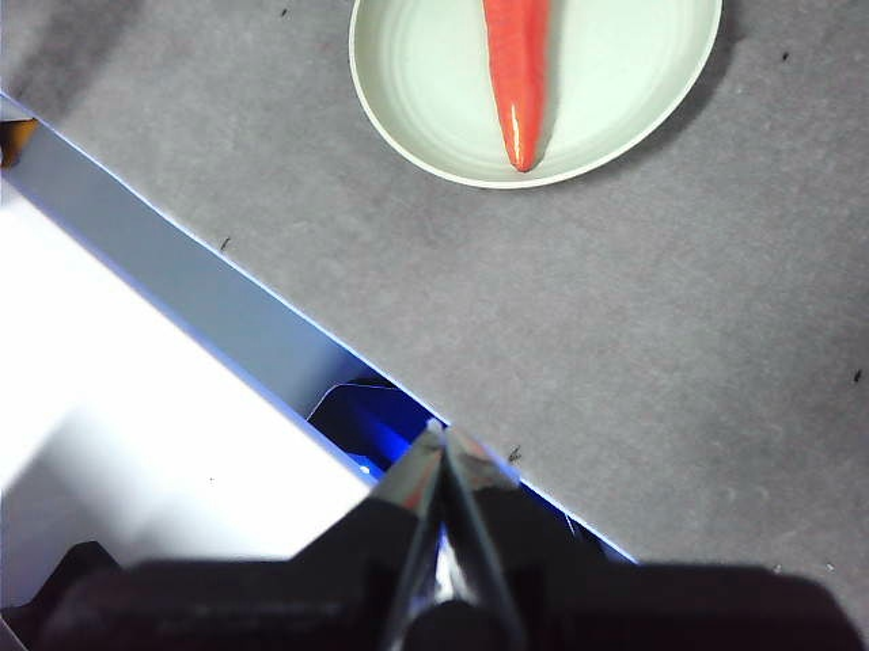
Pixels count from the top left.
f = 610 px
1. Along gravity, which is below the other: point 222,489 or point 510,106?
Point 222,489
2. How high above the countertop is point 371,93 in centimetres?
1.7 cm
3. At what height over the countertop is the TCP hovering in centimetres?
18.7 cm
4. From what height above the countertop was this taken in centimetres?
31.9 cm
